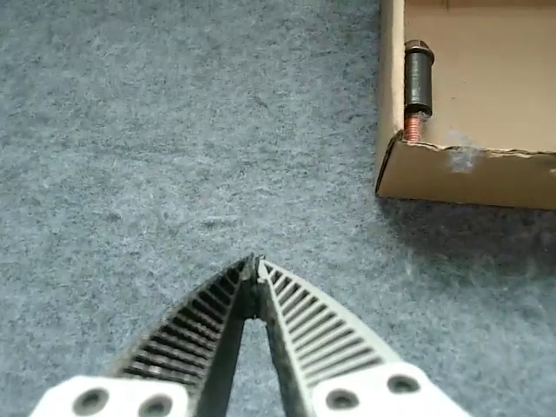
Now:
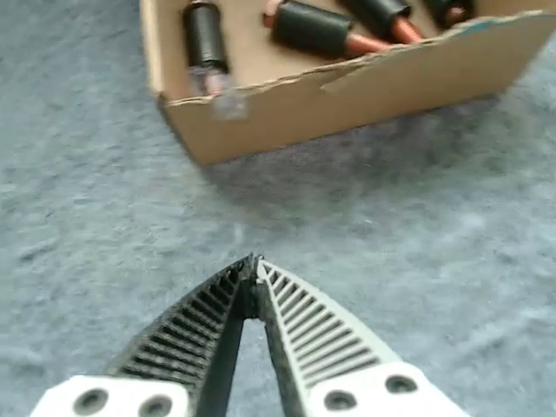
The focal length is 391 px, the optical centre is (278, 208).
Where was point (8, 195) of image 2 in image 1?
[203, 166]
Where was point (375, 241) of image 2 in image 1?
[536, 324]
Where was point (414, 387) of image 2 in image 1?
on the gripper
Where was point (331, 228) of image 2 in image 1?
[494, 297]
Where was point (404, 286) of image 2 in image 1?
[554, 377]
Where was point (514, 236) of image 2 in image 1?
out of view
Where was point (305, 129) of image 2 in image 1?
[496, 197]
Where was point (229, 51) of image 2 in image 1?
[430, 101]
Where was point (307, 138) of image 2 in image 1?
[489, 204]
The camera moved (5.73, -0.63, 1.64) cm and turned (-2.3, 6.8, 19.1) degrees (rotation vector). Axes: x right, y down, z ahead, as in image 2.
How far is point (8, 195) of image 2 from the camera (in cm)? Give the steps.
Same point in image 1: (203, 166)
Lens distortion: small
Without the rotation = (203, 166) rotated by (2.3, -6.8, -19.1) degrees = (141, 184)
Shift in x = 141 − 8 = 133 px
Pixels from centre = 141 − 278 = -137 px
Depth = (focal length × move right − pixels from centre × move ahead) ÷ shift = (391 × 5.73 − (-137) × 1.64) ÷ 133 = (2240.43 − (-224.68)) ÷ 133 = 2465.11 ÷ 133 = 18.5 cm
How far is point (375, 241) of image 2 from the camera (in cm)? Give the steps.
Same point in image 1: (536, 324)
Lens distortion: small
Without the rotation = (536, 324) rotated by (2.3, -6.8, -19.1) degrees = (492, 224)
Shift in x = 492 − 375 = 117 px
Pixels from centre = 492 − 278 = 214 px
Depth = (focal length × move right − pixels from centre × move ahead) ÷ shift = (391 × 5.73 − 214 × 1.64) ÷ 117 = (2240.43 − 350.96) ÷ 117 = 1889.47 ÷ 117 = 16.1 cm
